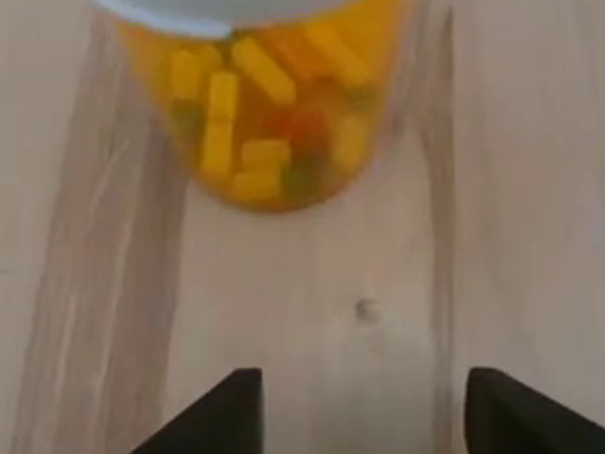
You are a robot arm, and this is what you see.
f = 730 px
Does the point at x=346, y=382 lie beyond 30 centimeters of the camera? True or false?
False
